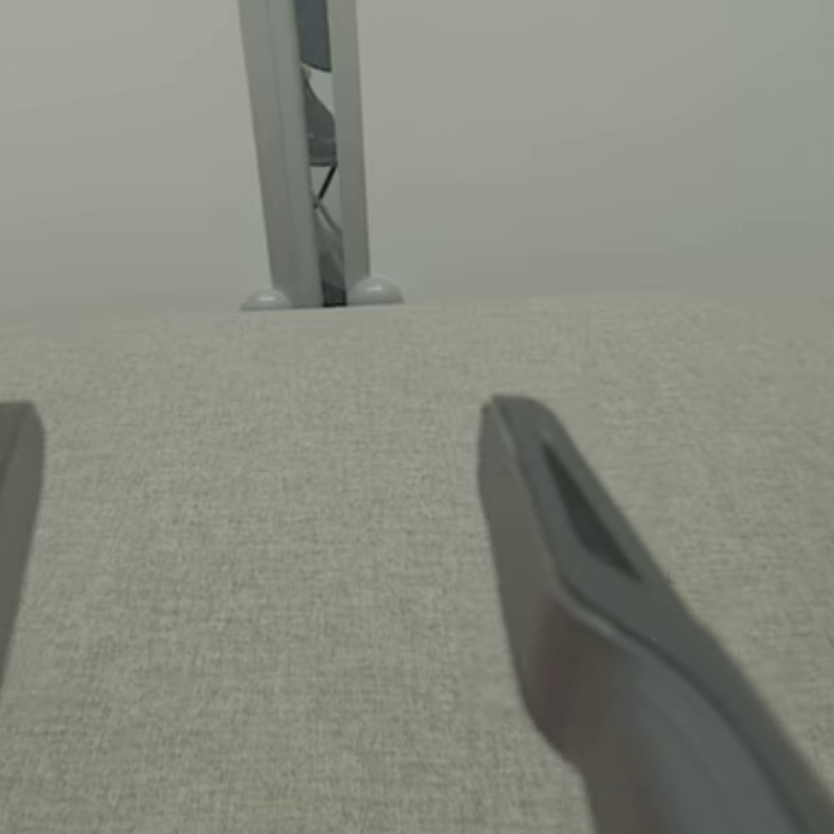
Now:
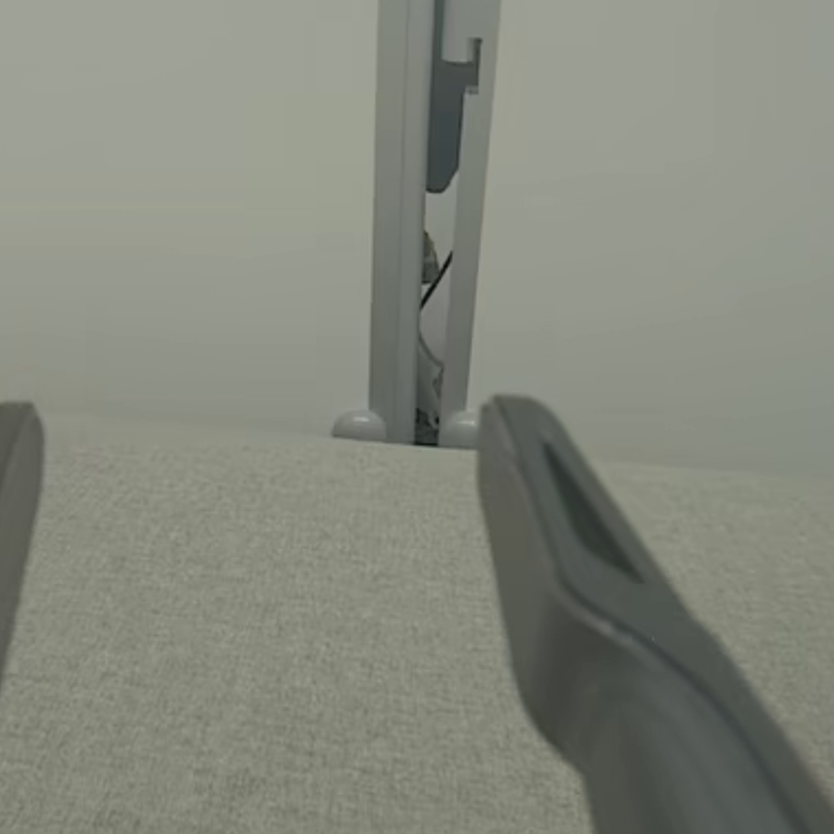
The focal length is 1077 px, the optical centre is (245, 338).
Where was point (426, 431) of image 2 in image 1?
[333, 295]
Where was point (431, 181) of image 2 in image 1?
[306, 49]
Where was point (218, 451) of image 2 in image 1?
[90, 337]
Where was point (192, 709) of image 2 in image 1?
[51, 588]
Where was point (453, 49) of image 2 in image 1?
out of view
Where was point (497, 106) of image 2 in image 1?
out of view
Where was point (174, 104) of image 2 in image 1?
out of view
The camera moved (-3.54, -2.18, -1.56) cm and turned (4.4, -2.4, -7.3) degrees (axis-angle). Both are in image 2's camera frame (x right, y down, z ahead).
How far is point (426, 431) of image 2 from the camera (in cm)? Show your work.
Match in image 1: (333, 295)
Lens distortion: small
With the camera's turn undone = (333, 295) rotated by (-4.4, 2.4, 7.3) degrees = (378, 392)
Parallax in x = 378 - 426 = -48 px
Pixels from centre = 378 - 245 = 133 px
Depth = (focal length * move right - pixels from centre * move ahead) / parallax = (1077 * (-3.54) - 133 * (-1.56)) / (-48) = (-3812.58 - (-207.48)) / (-48) = -3605.1 / (-48) = 75.1 cm
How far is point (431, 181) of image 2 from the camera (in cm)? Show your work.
Match in image 1: (306, 49)
Lens distortion: small
With the camera's turn undone = (306, 49) rotated by (-4.4, 2.4, 7.3) degrees = (380, 148)
Parallax in x = 380 - 431 = -51 px
Pixels from centre = 380 - 245 = 135 px
Depth = (focal length * move right - pixels from centre * move ahead) / parallax = (1077 * (-3.54) - 135 * (-1.56)) / (-51) = (-3812.58 - (-210.6)) / (-51) = -3601.98 / (-51) = 70.6 cm
